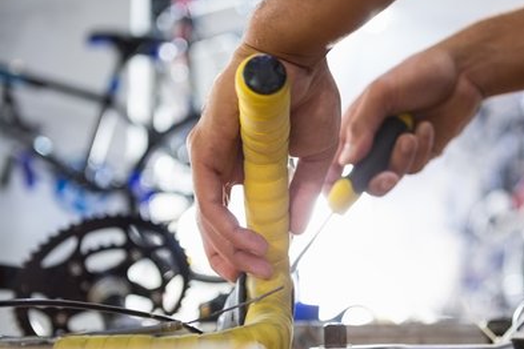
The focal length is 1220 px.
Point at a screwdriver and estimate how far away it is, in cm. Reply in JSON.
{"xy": [362, 173], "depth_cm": 103.6}
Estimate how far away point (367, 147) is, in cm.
105.5
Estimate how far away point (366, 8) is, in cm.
81.5
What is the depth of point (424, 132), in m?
1.125
